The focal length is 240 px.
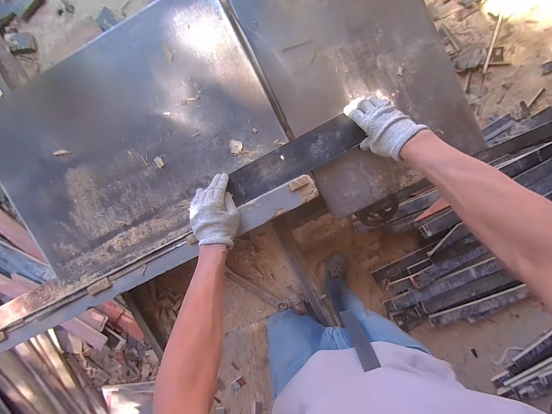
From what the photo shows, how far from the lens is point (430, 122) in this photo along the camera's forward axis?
1.745 ft

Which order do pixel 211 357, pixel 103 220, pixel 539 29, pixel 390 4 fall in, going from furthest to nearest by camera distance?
pixel 539 29 > pixel 103 220 > pixel 390 4 > pixel 211 357

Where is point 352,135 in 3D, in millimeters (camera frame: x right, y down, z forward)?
(173, -162, 534)

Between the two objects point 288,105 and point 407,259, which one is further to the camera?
point 407,259

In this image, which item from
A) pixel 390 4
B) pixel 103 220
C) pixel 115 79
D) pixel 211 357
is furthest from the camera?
pixel 103 220

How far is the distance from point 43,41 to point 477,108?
171.4cm

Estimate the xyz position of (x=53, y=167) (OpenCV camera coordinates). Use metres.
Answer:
(-0.583, -0.103, 0.618)

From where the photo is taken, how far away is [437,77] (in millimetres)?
508

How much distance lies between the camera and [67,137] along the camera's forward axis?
605mm

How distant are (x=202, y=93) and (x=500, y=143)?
1.420m

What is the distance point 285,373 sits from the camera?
20.62 inches

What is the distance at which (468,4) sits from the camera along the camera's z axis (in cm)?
108.9

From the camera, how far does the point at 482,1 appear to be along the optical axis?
1.088m

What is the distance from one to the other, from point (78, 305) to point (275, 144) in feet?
2.131

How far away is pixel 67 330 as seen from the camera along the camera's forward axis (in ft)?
4.850

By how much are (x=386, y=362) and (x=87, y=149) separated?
0.820 m

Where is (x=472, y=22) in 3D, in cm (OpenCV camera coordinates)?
(92.0, -86.7, 110.8)

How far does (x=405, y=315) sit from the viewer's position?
1.353 meters

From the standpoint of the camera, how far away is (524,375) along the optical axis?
140.6 cm

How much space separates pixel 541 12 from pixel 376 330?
1.585 metres

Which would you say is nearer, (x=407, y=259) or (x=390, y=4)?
(x=390, y=4)

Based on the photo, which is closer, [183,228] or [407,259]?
[183,228]

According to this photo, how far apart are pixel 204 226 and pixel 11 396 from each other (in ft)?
7.196
